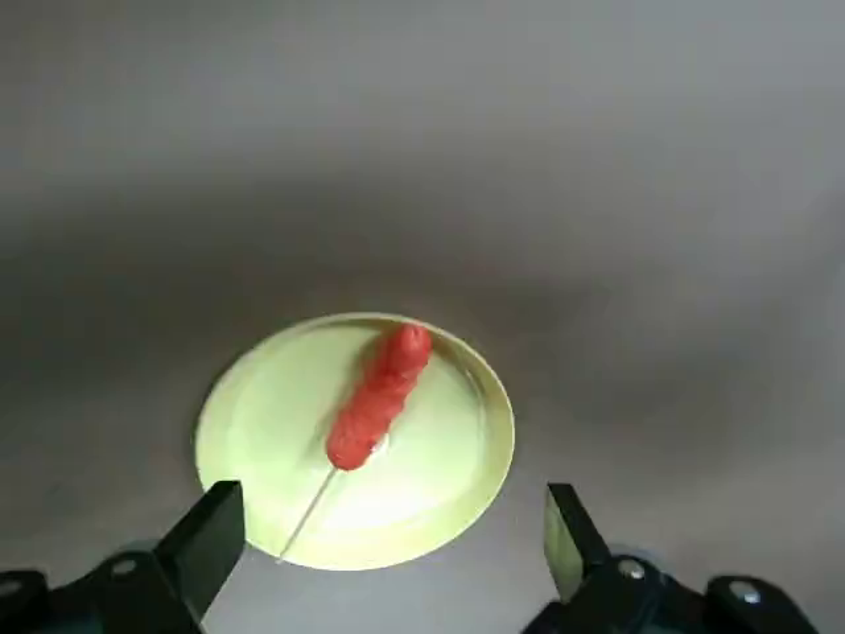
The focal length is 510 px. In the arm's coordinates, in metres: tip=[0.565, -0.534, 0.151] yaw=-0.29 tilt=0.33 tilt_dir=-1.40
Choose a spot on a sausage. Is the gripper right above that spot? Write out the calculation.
Sausage: pixel (379, 394)
Where the gripper would land: (374, 309)
Error right in the picture ≈ -0.001 m
Error up in the picture ≈ -0.041 m
Picture right, in the arm's axes = (cos(yaw), sin(yaw)) = (cos(-0.29), sin(-0.29)) = (0.958, -0.286)
Picture up, in the arm's axes = (-sin(yaw), cos(yaw)) = (0.286, 0.958)
Move = error right × picture right + error up × picture up = -0.001 × (0.958, -0.286) + (-0.041) × (0.286, 0.958) = (-0.013, -0.039) m
Target = tip + move = (0.565, -0.534) + (-0.013, -0.039) = (0.552, -0.573) m
Distance to move = √((-0.013)² + (-0.039)²) = 0.041 m
Lined up (within 0.02 m)? 0.041 ≥ 0.02, so no
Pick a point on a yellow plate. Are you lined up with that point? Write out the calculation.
Yellow plate: pixel (436, 490)
Where the gripper would land: (374, 309)
Error right in the picture ≈ 0.034 m
Error up in the picture ≈ -0.130 m
Picture right, in the arm's axes = (cos(yaw), sin(yaw)) = (cos(-0.29), sin(-0.29)) = (0.958, -0.286)
Picture up, in the arm's axes = (-sin(yaw), cos(yaw)) = (0.286, 0.958)
Move = error right × picture right + error up × picture up = 0.034 × (0.958, -0.286) + (-0.130) × (0.286, 0.958) = (-0.005, -0.134) m
Target = tip + move = (0.565, -0.534) + (-0.005, -0.134) = (0.560, -0.668) m
Distance to move = √((-0.005)² + (-0.134)²) = 0.134 m
Lined up (within 0.02 m)? 0.134 ≥ 0.02, so no
